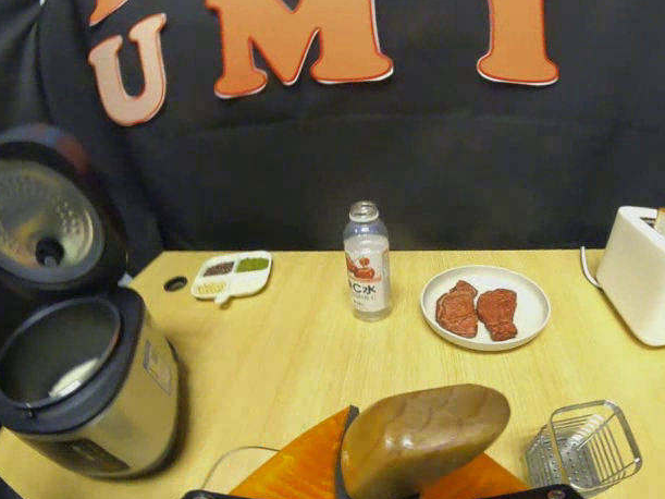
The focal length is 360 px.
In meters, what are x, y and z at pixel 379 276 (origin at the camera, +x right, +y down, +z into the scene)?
(0.064, 0.042, 0.475)

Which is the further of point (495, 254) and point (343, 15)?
point (495, 254)

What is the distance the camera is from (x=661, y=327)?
0.305 metres

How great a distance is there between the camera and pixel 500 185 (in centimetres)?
63.2

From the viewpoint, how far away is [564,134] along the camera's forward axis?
0.539 m

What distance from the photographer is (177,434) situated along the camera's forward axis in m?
0.349

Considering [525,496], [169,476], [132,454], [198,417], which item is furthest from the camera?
[198,417]

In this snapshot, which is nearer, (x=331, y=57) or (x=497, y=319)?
(x=497, y=319)

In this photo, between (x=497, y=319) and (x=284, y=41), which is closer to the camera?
(x=497, y=319)

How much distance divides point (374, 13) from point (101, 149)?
78.0 centimetres

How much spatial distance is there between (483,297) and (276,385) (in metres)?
0.339

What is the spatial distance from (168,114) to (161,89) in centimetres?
7.2

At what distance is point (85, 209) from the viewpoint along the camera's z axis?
11.96 inches

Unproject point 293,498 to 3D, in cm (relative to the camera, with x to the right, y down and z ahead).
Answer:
(-1.4, 7.9, 7.5)

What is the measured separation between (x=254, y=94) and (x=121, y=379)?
23.96 inches

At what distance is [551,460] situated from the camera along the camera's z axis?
0.209m

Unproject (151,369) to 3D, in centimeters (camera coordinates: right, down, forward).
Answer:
(-19.7, 14.2, 31.8)

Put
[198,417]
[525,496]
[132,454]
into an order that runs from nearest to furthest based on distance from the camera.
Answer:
[525,496] → [132,454] → [198,417]

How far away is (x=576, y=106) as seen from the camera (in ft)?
1.641

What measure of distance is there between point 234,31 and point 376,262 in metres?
0.580

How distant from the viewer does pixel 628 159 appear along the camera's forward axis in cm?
51.9

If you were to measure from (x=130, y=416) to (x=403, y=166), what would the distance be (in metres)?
0.635

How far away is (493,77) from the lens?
20.36 inches
